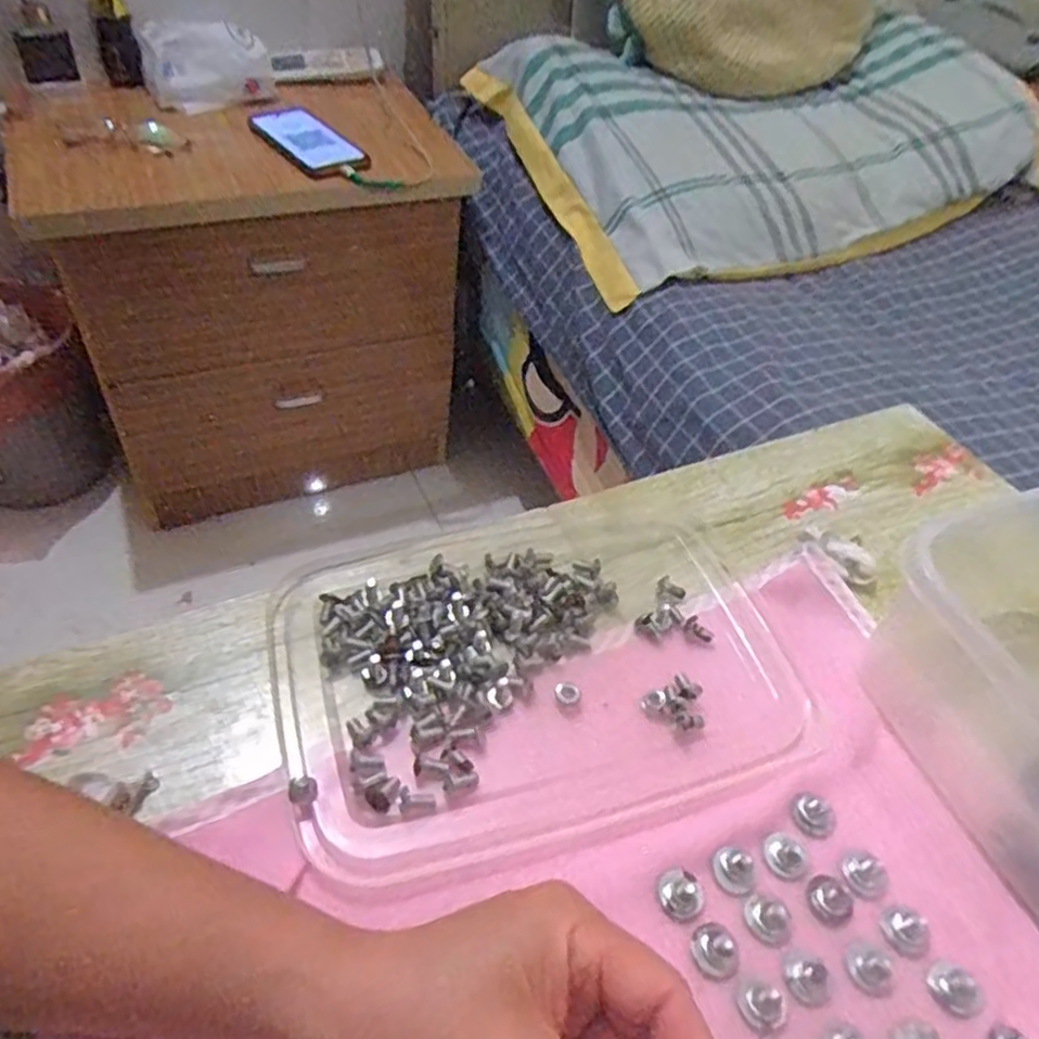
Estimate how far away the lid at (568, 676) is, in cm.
37.0
